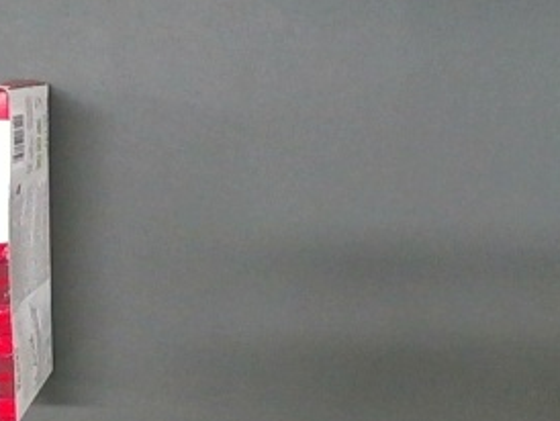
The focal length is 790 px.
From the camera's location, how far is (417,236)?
0.542 m

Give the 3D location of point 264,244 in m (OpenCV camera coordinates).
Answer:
(-0.011, 0.023, 0.538)

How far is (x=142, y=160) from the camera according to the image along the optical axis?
0.522m

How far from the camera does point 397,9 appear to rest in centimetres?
51.3

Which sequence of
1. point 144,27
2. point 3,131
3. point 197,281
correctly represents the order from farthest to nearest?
point 197,281, point 144,27, point 3,131

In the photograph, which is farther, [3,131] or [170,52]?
[170,52]

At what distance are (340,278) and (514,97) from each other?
0.165 metres

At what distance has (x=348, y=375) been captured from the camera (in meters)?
0.558

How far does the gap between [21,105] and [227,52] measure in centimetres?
13.8

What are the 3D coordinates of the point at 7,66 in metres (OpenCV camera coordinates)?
(-0.178, -0.094, 0.511)

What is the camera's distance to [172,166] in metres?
0.524

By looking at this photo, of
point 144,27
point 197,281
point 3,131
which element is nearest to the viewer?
point 3,131

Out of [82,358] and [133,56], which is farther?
[82,358]

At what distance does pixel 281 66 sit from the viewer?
1.694 feet

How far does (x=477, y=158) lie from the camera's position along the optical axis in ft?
1.751

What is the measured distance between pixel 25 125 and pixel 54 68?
7.1 cm

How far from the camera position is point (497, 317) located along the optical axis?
0.556m

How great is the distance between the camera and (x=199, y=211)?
532 millimetres

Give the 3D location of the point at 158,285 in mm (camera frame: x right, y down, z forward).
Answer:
(-84, 51, 539)

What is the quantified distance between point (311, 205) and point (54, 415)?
23.6 cm

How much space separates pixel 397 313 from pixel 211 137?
17.6 centimetres

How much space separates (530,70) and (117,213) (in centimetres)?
28.7
